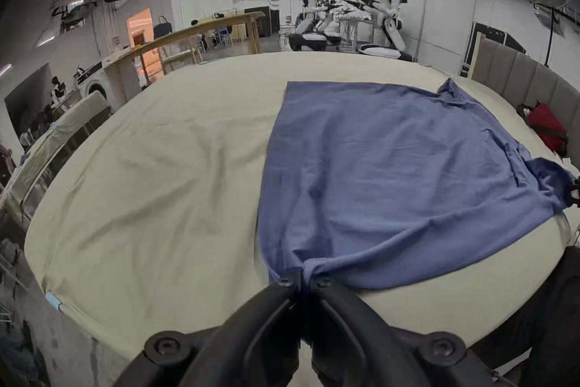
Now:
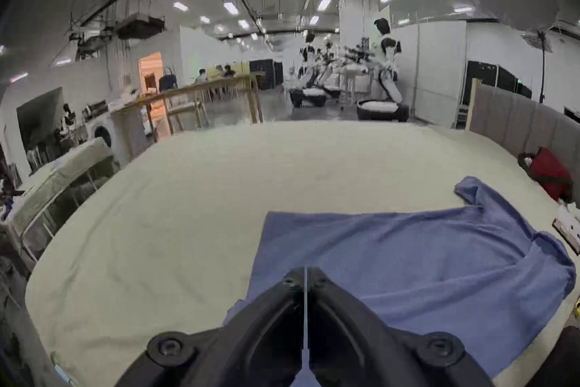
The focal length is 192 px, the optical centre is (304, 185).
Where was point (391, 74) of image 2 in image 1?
[395, 23]
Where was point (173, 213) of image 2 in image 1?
[187, 112]
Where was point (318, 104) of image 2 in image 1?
[318, 49]
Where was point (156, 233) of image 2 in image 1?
[169, 127]
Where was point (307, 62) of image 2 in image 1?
[307, 7]
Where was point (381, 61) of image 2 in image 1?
[385, 8]
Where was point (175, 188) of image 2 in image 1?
[186, 98]
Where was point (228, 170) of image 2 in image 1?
[239, 80]
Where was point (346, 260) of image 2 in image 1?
[362, 126]
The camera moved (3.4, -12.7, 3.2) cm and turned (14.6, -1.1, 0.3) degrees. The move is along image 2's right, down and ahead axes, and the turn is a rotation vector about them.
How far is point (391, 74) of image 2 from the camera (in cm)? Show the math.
Match in image 1: (395, 23)
Lens distortion: too large to triangulate
Estimated depth ≈ 208.1 cm
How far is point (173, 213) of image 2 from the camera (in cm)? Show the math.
Match in image 1: (187, 112)
Lens distortion: too large to triangulate
Estimated depth ≈ 35.6 cm
